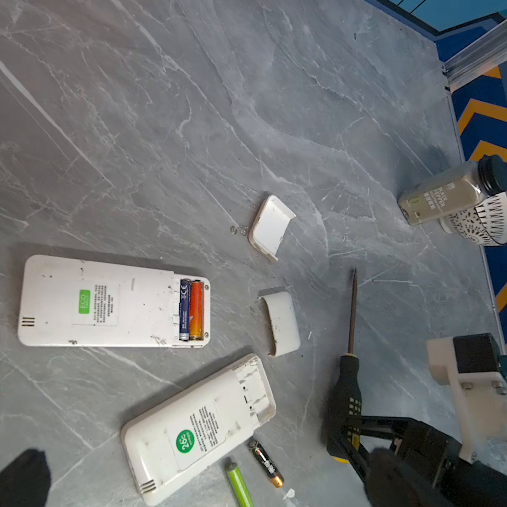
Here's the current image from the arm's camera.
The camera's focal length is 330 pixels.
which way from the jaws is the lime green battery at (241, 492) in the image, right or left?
Right.
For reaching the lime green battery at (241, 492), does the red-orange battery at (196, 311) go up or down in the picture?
Down.
